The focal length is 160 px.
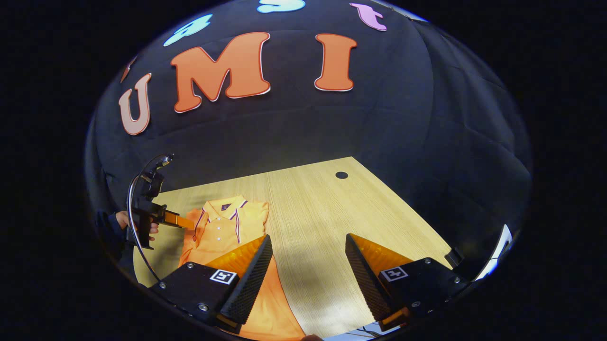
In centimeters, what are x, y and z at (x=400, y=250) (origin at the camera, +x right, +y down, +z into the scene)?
(24.6, 22.2, 28.9)

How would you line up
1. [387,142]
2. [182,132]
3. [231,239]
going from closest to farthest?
[231,239], [182,132], [387,142]

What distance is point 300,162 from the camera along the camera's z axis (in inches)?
27.50

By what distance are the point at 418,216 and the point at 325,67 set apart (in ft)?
2.13

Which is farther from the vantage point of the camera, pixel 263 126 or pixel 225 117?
pixel 263 126

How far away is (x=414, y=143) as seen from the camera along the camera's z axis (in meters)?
0.60

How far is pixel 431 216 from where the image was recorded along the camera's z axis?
0.63 m

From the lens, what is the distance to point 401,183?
72.8 centimetres

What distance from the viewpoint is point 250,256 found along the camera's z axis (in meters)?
0.10

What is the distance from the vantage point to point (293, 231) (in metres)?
0.39

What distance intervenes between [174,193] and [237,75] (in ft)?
2.19

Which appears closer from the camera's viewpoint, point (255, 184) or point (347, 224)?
point (347, 224)

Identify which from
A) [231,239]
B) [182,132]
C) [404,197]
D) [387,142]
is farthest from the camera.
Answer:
[404,197]

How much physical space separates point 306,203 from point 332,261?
236mm

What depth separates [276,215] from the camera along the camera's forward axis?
0.45 meters

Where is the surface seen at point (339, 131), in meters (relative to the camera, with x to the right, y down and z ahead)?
(0.153, -0.210, 0.630)

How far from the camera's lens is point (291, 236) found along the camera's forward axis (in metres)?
0.38

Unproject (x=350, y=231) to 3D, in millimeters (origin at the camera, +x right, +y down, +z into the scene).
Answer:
(124, 177, 376)

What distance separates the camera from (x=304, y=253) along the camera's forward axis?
32.8cm

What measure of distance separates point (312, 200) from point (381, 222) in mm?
238

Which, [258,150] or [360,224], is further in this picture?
[258,150]

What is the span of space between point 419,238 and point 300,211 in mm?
377

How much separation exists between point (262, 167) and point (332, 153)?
0.33m
